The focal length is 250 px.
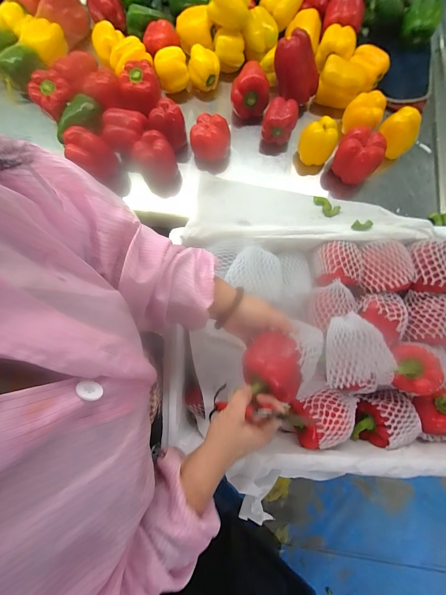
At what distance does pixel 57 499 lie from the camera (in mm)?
171

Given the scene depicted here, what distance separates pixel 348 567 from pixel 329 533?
5.09 inches

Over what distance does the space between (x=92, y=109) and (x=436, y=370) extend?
86.1 centimetres

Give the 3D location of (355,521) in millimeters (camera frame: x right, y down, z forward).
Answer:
(547, 924, 1047)

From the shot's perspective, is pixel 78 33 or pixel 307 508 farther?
pixel 307 508

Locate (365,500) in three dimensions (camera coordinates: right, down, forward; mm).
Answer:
(591, 841, 1051)

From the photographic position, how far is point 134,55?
58.2 centimetres

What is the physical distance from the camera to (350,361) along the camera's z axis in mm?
373

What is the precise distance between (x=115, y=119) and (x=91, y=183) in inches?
15.45

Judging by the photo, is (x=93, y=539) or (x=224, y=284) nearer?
(x=93, y=539)

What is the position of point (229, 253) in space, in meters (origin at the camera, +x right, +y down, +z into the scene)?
(0.013, -0.085, 0.497)

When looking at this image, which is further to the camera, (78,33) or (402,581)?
(402,581)

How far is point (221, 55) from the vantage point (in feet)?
1.965

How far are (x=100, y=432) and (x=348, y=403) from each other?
0.408m

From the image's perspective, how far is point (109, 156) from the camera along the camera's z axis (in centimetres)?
56.2

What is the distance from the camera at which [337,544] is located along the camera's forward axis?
3.395ft

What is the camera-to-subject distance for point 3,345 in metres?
0.153

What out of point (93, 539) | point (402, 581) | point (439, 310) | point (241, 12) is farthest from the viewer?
point (402, 581)

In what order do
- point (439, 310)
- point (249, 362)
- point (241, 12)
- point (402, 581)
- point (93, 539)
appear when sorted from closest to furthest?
point (93, 539)
point (249, 362)
point (439, 310)
point (241, 12)
point (402, 581)

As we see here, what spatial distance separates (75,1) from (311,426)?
3.694 feet

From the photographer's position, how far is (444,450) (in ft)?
1.481

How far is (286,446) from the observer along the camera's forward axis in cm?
45.2

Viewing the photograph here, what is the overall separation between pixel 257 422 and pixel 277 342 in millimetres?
111
